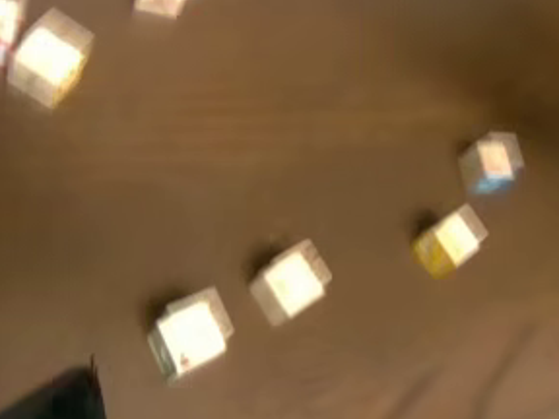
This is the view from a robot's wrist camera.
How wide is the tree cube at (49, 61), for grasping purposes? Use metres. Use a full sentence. The real width of the tree cube at (49, 61) is roughly 0.037 meters.
